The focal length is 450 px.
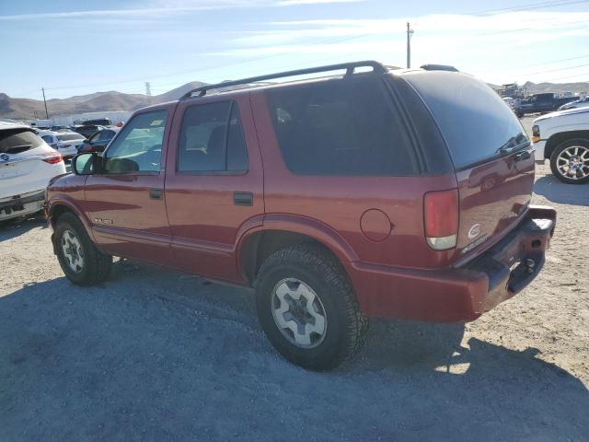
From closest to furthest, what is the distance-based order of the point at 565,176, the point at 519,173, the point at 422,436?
the point at 422,436 < the point at 519,173 < the point at 565,176

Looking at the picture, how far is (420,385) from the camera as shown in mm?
2865

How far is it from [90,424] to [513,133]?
346cm

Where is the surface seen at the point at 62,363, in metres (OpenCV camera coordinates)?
(-1.78, 1.09, 3.46)

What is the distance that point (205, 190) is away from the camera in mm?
3418

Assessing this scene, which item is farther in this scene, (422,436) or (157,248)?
(157,248)

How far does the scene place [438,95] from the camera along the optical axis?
2740 millimetres

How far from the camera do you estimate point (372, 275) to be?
2664mm

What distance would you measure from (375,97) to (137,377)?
2469mm

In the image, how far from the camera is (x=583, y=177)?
26.1 feet

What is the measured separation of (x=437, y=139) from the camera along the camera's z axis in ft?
8.04

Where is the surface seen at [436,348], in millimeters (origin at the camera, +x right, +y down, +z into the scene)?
(1031, 924, 3275)

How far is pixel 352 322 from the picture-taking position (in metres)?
2.81

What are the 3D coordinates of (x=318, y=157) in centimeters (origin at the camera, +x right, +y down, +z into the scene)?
(15, -39, 283)

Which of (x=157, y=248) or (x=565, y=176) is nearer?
(x=157, y=248)

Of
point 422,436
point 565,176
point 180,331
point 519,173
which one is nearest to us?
point 422,436

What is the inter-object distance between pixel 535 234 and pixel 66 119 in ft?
286

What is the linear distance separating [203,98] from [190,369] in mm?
2043

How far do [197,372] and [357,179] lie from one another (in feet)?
5.80

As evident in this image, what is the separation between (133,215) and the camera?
4141 mm

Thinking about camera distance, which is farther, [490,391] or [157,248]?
[157,248]

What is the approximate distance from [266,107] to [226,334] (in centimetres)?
184

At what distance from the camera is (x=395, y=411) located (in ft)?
8.68
